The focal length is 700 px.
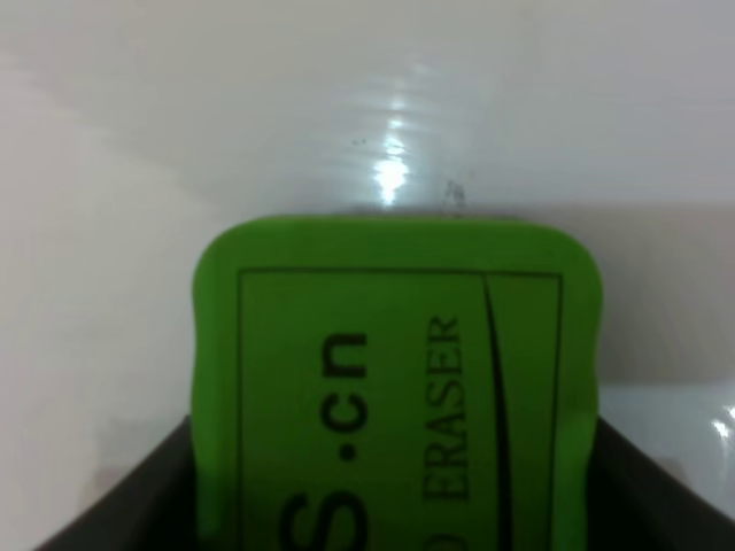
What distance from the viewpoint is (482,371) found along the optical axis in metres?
0.094

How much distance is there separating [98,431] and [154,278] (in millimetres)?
31

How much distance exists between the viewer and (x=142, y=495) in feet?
0.294

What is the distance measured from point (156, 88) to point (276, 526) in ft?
0.232

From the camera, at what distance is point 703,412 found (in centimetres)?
12.9

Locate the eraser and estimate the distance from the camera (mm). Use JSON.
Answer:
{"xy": [396, 380], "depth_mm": 94}

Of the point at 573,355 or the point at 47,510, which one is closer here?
the point at 573,355

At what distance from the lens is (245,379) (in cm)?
9.4

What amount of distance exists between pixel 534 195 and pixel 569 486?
0.157 feet

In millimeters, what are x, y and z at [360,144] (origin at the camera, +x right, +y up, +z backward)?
(-2, 22, -117)

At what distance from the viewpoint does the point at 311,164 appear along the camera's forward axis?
117 mm

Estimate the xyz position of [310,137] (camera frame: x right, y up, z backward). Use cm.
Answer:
(-1.0, 2.3, -11.6)

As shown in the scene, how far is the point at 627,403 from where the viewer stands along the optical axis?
0.128m

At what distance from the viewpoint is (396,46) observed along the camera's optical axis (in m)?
0.114

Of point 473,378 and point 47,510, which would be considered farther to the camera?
point 47,510

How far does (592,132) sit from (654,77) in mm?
13

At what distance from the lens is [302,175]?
0.118 meters
